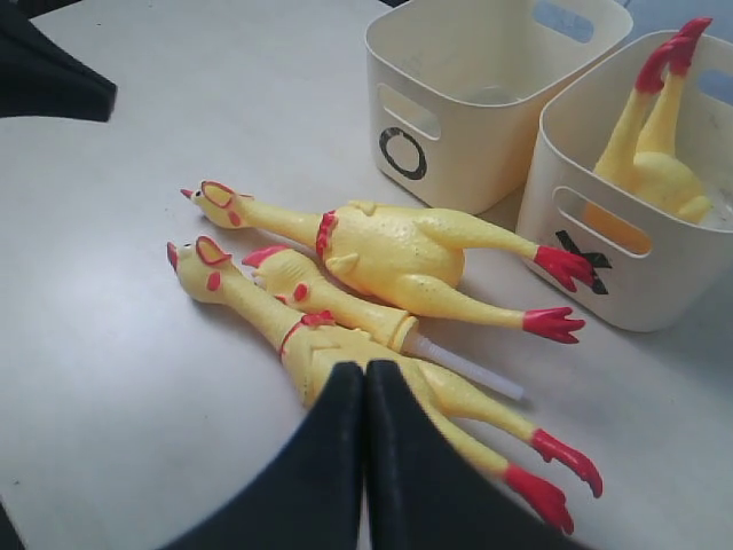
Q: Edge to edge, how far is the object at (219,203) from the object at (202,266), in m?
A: ~0.047 metres
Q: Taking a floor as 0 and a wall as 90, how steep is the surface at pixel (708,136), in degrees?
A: ~88 degrees
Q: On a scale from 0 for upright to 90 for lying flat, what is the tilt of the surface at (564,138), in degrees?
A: ~3 degrees
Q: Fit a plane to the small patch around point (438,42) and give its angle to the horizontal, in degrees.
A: ~83 degrees
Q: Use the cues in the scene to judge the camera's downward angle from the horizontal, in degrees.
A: ~52 degrees
